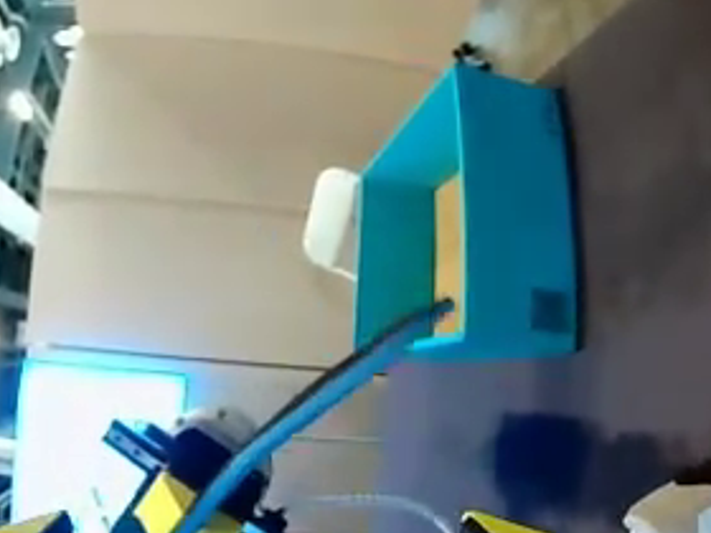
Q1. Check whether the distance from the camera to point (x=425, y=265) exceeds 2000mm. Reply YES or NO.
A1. NO

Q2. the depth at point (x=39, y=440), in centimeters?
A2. ~163.3cm

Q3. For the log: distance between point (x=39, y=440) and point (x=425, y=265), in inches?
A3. ~62.7in

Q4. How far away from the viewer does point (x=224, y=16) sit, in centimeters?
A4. ~216.0cm

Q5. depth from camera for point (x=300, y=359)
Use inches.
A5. ~85.7in

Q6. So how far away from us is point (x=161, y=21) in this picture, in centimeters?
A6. ~211.3cm

